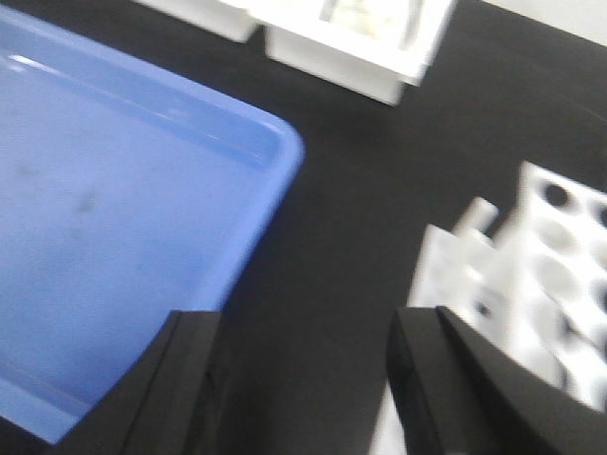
Query: Along the camera's viewing axis, how much farther is pixel (420, 91) than pixel (280, 245)?
Result: By about 0.14 m.
Query: Can you see a rack? Yes or no?
Result: yes
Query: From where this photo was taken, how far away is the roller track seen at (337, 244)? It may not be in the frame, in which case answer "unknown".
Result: unknown
Query: From pixel (392, 86), how far is pixel (140, 336)?
Result: I'd say 0.30 m.
